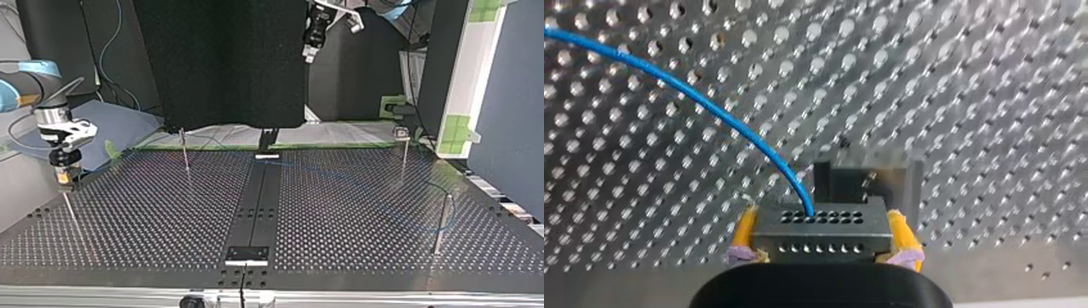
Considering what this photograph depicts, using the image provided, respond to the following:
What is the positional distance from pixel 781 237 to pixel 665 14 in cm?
18.0

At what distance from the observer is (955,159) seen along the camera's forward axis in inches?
10.51

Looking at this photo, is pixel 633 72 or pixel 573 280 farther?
pixel 573 280

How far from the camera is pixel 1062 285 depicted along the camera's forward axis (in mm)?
316

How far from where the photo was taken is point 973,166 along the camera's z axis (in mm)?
271

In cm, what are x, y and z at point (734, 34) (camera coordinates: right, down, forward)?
(-5.0, -7.8, 23.4)

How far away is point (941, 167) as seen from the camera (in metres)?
0.272

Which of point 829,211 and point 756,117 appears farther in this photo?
point 756,117

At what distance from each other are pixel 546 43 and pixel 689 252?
6.98 inches

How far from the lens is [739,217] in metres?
0.297

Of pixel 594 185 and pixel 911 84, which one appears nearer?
pixel 911 84

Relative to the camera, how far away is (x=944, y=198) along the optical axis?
28.2 centimetres

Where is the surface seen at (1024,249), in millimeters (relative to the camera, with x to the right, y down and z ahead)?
(160, 66, 301)

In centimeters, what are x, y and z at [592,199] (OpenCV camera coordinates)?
(-17.0, 2.6, 29.3)

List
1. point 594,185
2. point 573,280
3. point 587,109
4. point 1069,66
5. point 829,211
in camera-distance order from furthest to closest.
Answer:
point 573,280 > point 594,185 > point 587,109 > point 1069,66 > point 829,211

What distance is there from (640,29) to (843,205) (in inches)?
7.28

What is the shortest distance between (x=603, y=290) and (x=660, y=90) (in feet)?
0.645

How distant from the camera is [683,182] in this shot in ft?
0.932

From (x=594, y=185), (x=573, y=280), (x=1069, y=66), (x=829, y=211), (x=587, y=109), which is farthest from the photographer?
(x=573, y=280)

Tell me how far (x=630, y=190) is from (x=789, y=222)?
0.705ft

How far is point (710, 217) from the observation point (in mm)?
298

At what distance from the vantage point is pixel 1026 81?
0.789 feet

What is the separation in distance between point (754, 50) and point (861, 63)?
6.6cm
